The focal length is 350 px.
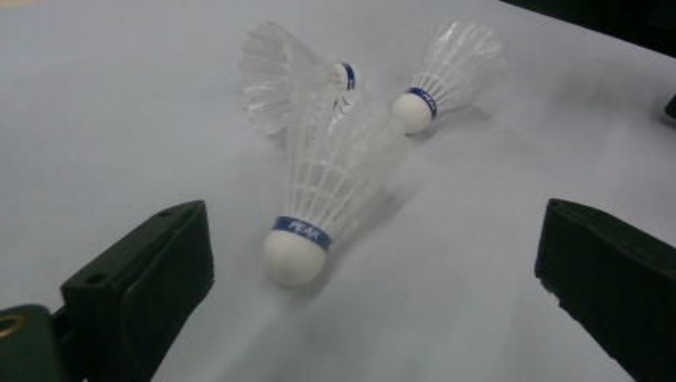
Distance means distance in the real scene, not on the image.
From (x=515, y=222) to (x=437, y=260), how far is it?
0.06m

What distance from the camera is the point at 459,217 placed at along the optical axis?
0.615ft

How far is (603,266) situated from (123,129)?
0.754 feet

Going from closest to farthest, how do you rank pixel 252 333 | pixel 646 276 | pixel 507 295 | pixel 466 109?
pixel 646 276, pixel 252 333, pixel 507 295, pixel 466 109

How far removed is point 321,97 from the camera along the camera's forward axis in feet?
0.51

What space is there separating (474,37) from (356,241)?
0.16m

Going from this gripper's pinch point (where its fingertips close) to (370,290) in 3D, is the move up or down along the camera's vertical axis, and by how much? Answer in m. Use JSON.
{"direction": "down", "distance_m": 0.036}

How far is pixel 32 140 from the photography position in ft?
0.61

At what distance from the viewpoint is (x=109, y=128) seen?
201 millimetres

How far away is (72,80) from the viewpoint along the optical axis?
22.7 cm

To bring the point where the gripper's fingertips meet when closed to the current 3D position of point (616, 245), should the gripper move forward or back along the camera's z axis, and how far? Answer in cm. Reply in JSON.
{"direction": "back", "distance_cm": 4.4}

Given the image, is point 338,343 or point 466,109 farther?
point 466,109

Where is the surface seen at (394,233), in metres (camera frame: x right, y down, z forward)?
(0.028, 0.021, 0.175)

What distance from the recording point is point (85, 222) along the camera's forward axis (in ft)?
0.52

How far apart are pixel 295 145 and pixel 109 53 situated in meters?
0.20

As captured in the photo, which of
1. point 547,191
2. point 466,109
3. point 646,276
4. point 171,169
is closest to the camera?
point 646,276

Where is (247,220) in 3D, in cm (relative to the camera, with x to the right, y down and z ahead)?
(-4.4, 1.4, 16.9)

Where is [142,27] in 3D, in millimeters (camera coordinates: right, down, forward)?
(-164, -137, 286)

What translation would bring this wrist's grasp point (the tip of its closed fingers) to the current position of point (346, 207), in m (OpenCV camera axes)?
(-0.006, 0.000, 0.036)

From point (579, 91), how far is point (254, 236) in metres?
0.31

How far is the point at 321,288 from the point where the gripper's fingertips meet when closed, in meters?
0.05

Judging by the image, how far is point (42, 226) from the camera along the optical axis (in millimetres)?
153

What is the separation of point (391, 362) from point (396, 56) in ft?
0.84

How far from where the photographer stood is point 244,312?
139mm

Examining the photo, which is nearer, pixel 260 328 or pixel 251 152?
pixel 260 328

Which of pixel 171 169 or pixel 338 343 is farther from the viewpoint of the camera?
pixel 171 169

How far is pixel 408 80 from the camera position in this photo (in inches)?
11.07
